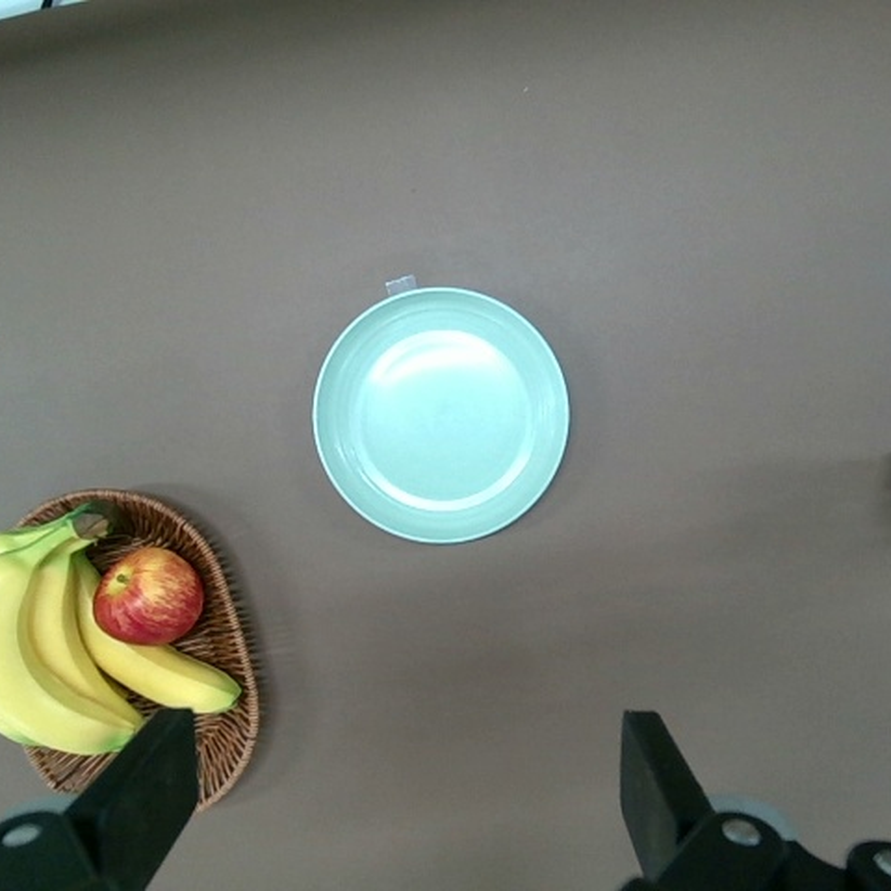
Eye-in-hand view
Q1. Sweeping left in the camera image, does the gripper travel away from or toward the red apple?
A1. toward

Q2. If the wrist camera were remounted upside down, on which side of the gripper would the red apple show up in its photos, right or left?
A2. right

